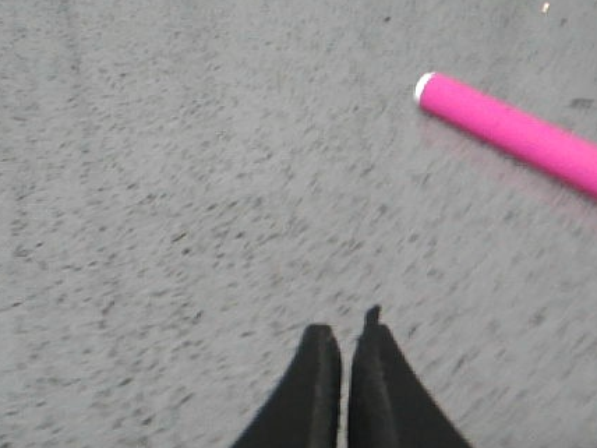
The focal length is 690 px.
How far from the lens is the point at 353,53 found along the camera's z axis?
1.101 ft

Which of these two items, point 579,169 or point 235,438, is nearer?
point 235,438

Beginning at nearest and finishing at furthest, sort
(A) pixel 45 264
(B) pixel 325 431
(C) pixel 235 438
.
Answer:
(B) pixel 325 431
(C) pixel 235 438
(A) pixel 45 264

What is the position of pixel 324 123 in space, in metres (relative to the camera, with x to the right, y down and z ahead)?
(0.011, -0.041, 0.280)

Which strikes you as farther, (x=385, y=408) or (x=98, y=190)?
(x=98, y=190)

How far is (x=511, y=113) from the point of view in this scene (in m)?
0.256

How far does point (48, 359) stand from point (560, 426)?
0.419 ft

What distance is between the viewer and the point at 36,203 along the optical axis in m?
0.238

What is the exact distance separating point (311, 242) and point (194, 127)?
8.7 cm

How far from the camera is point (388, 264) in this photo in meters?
0.210

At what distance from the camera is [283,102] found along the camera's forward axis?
29.5 cm

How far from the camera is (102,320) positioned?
194 millimetres

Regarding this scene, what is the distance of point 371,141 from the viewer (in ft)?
0.880

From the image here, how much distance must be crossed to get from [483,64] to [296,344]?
0.651ft

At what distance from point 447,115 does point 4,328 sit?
0.175 m

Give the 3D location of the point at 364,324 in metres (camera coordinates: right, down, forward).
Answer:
(0.018, 0.027, 0.189)

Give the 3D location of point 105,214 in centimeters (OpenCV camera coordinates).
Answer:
(-6.3, -0.3, 23.3)

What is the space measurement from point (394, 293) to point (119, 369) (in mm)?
77

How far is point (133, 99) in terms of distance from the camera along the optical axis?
0.297 meters

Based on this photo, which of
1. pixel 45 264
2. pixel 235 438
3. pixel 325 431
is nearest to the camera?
pixel 325 431

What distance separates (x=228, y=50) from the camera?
338mm

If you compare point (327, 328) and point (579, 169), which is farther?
point (579, 169)

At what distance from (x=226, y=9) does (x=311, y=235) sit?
21.0 cm
